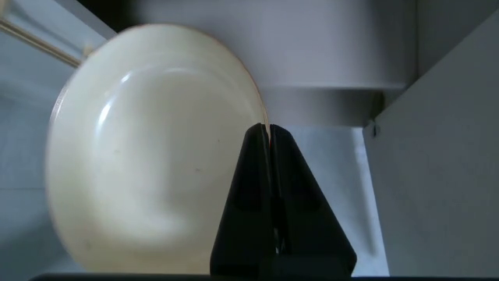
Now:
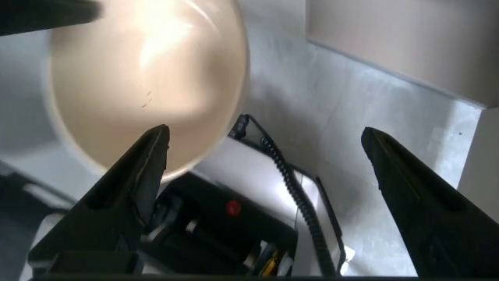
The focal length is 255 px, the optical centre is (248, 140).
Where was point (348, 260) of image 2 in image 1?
out of view
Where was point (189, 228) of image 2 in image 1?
out of view
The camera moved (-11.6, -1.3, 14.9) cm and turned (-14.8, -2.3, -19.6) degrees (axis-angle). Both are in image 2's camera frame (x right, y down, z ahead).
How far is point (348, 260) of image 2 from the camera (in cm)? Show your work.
In image 1: out of view, so can't triangulate
Depth ≈ 68.5 cm
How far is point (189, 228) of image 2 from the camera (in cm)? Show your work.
In image 1: out of view, so can't triangulate
Depth ≈ 53.9 cm
